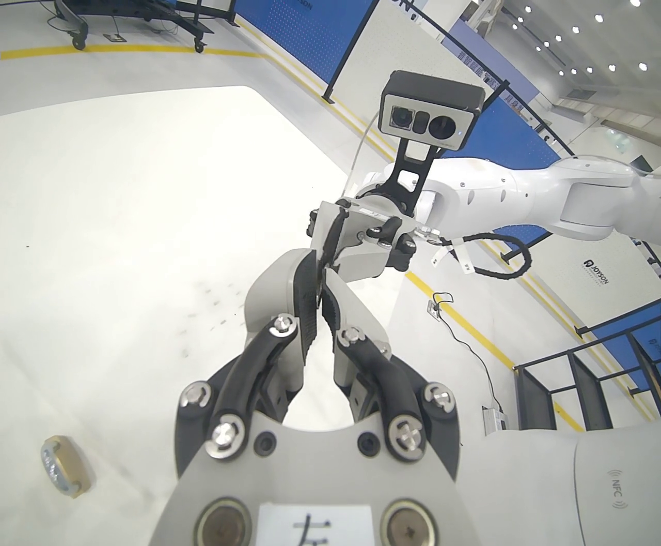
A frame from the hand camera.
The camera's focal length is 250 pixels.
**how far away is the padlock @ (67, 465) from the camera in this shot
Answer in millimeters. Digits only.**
152

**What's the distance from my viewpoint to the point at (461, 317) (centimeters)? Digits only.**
186.2

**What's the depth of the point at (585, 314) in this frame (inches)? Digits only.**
117.7

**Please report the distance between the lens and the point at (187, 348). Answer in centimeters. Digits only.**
25.3

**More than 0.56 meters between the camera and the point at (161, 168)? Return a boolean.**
false

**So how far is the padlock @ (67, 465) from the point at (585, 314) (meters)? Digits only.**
4.635

